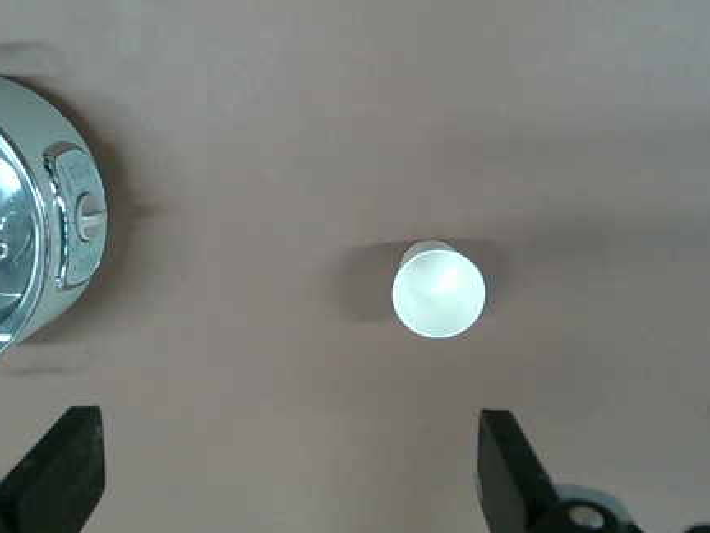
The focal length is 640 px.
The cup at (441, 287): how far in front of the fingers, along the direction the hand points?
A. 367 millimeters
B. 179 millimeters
A. 367 millimeters
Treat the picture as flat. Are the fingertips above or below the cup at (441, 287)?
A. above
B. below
B. below
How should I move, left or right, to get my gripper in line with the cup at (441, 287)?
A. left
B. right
B. right
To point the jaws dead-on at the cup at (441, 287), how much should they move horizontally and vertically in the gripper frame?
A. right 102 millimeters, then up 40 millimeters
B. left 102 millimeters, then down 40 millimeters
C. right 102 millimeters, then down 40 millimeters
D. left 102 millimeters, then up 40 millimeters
C. right 102 millimeters, then down 40 millimeters
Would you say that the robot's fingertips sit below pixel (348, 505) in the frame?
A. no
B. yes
A. no
